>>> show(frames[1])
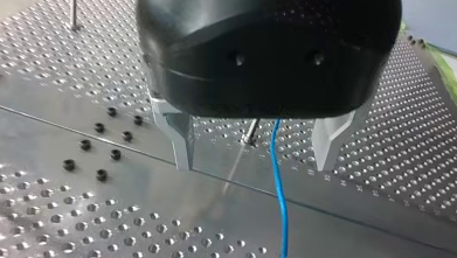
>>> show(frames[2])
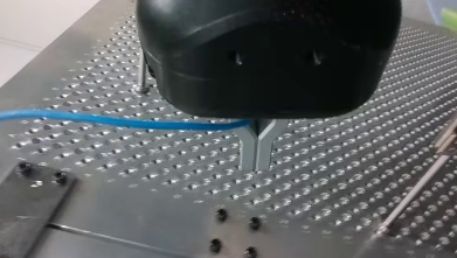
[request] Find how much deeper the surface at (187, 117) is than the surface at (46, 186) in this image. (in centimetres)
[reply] Approximately 10.9 centimeters.
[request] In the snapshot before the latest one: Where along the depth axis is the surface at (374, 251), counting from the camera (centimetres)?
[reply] Approximately 35.0 centimeters.
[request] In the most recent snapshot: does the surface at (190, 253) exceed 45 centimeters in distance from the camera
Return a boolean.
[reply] False
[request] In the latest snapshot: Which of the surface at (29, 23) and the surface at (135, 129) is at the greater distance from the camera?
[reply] The surface at (29, 23).
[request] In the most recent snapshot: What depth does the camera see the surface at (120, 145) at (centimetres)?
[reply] Approximately 34.8 centimeters.
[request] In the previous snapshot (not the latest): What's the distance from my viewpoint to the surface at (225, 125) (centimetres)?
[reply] Approximately 43.7 centimeters.
